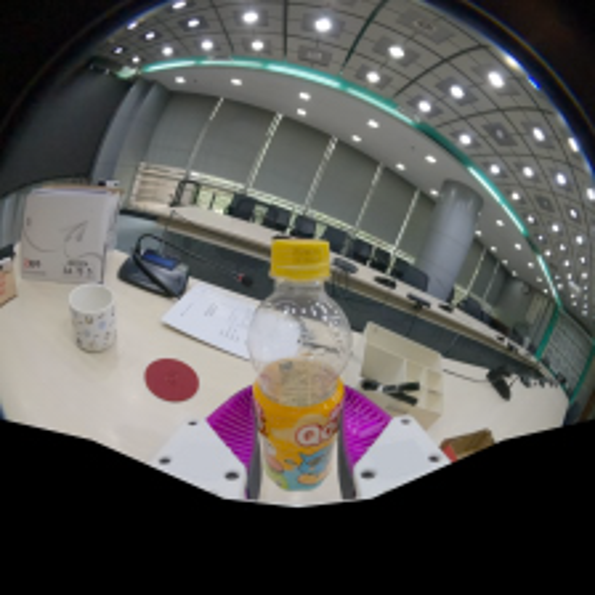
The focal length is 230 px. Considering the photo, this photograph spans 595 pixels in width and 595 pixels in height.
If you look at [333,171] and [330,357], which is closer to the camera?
[330,357]

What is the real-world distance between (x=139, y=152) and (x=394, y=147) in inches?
204.37

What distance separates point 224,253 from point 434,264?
368.8 centimetres

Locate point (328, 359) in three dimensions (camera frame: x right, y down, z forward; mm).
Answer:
(14, 29, 102)

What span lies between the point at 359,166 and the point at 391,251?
96.64 inches

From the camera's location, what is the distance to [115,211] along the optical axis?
41.9 centimetres

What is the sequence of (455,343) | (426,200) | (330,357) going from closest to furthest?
(330,357), (455,343), (426,200)

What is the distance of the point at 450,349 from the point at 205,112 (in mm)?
6150

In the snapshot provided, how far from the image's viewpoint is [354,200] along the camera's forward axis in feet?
16.98

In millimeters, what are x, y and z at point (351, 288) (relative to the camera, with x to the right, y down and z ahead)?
(414, -66, 1751)

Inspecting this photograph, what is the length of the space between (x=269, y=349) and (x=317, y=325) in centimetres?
2.4

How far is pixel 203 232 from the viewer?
1.54 metres

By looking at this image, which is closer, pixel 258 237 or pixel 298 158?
pixel 258 237

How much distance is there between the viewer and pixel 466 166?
258.1 centimetres

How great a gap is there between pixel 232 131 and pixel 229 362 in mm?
5181

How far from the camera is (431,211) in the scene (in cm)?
563.8

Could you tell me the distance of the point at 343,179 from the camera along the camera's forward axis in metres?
4.89

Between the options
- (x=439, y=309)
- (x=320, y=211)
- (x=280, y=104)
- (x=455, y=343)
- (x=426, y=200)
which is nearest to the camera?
(x=439, y=309)

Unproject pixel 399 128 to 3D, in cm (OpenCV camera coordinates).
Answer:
(162.6, -268.0, 268.5)

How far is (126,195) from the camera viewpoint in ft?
11.55

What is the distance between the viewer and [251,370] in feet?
1.33

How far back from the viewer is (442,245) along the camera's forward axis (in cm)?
365.5

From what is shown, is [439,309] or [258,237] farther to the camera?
[439,309]
